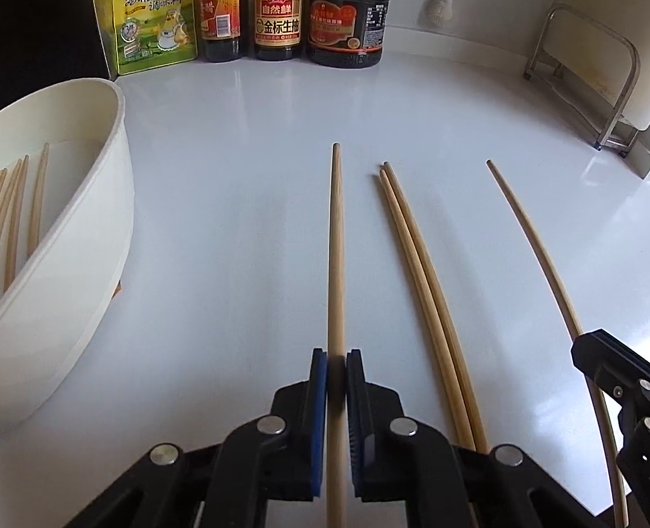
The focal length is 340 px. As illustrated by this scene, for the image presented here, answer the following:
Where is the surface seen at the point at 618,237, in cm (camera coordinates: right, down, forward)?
(28.4, -2.8, 24.1)

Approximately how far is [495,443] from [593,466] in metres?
0.076

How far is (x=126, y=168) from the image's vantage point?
16.9cm

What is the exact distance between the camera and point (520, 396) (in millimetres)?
156

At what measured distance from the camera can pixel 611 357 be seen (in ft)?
0.353

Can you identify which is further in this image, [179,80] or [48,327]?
[179,80]

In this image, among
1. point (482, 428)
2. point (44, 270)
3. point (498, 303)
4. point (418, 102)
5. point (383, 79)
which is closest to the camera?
point (44, 270)

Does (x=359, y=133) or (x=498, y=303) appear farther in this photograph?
(x=359, y=133)

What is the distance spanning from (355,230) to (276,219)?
0.052m

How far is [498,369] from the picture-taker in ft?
0.544

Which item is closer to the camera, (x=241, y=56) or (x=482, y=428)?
(x=482, y=428)

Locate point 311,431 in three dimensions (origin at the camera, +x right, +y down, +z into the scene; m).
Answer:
(-0.004, 0.041, 0.076)

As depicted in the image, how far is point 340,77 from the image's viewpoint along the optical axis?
364 mm

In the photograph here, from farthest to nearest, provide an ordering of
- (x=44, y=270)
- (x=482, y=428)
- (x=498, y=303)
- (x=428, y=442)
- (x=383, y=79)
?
(x=383, y=79) → (x=498, y=303) → (x=482, y=428) → (x=44, y=270) → (x=428, y=442)

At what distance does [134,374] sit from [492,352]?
0.195m

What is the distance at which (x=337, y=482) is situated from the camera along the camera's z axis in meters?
0.107

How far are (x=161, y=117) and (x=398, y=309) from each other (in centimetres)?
29.5

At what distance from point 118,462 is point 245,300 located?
11.3 centimetres

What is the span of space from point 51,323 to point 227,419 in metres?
0.093

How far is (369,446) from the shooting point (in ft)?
0.231

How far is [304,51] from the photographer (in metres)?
0.403

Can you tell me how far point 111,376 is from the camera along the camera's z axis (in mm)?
150

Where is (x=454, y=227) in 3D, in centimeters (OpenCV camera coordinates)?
(9.0, -2.6, 22.6)
